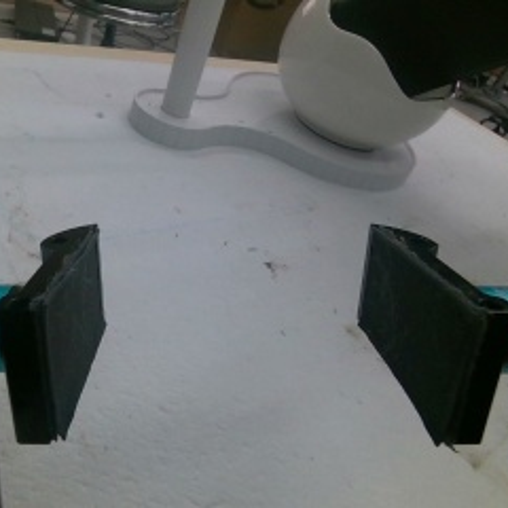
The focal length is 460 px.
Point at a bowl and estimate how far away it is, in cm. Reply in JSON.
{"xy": [352, 96], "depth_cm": 31.1}
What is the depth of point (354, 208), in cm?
31.6
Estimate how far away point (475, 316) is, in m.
0.072
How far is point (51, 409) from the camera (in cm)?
7.7
